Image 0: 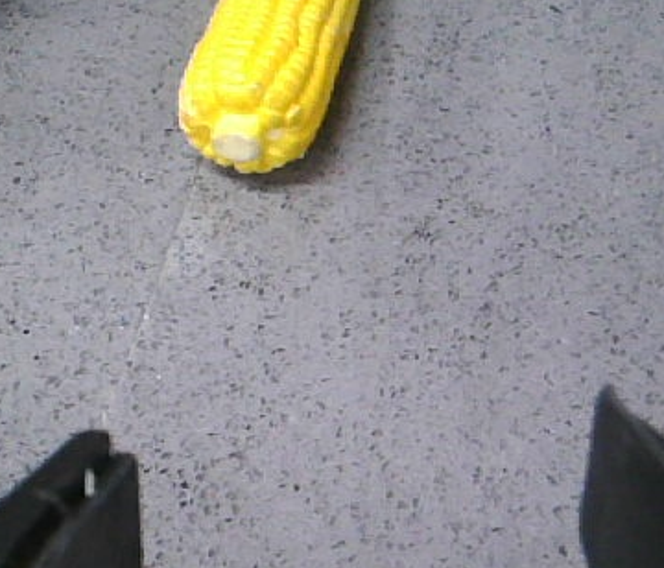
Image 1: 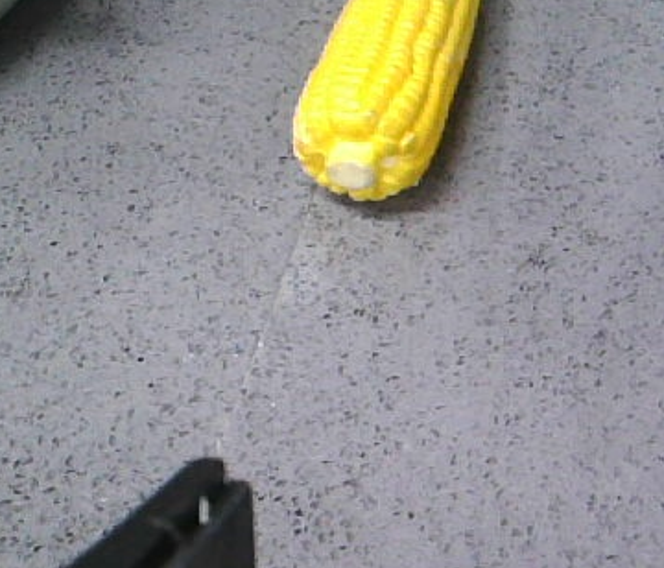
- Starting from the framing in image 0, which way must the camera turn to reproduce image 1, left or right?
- left
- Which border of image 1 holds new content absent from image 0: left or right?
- left
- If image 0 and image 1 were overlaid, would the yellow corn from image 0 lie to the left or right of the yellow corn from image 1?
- left
